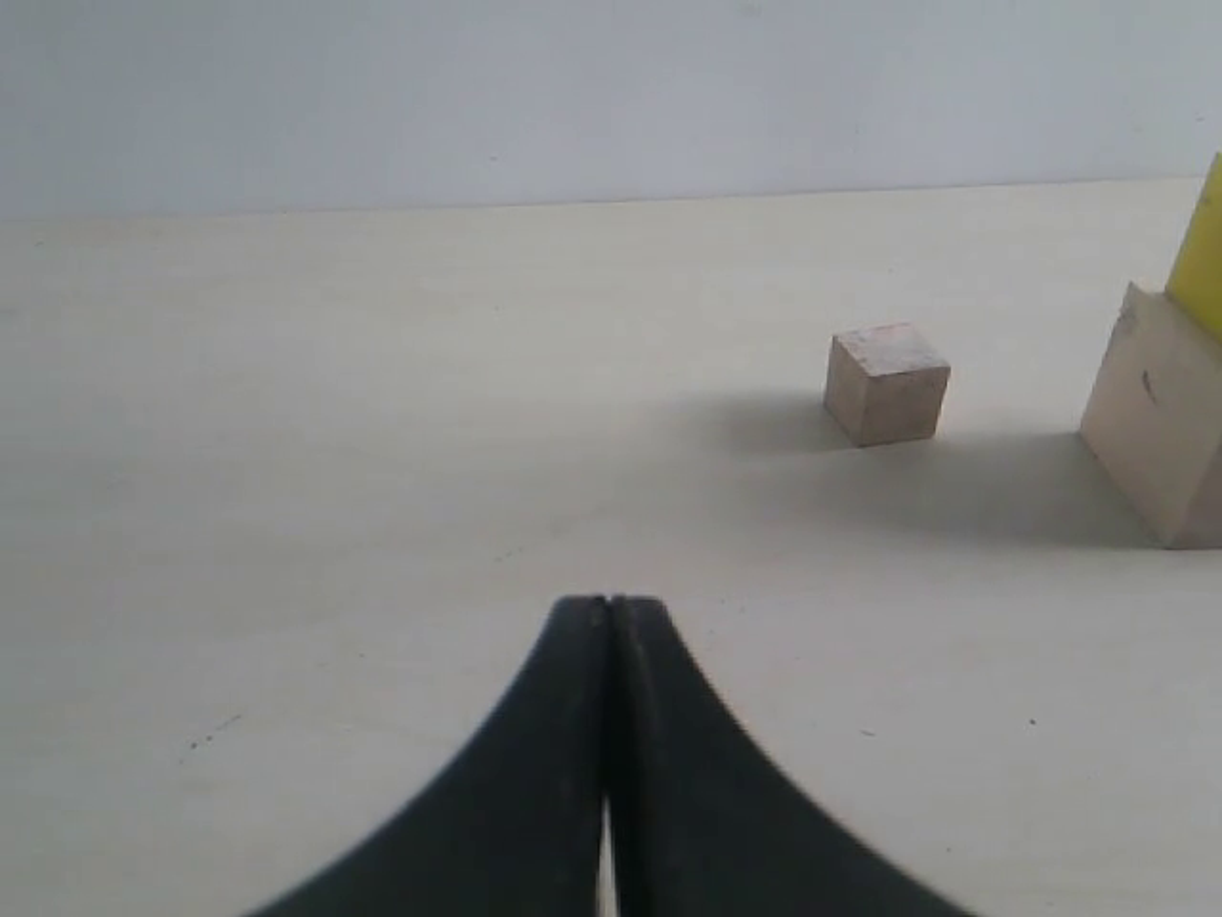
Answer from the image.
The tiny cube: how wide? Roughly 5.4 cm.
How far into the scene is the tiny cube, counting from the camera? Roughly 41.7 cm.
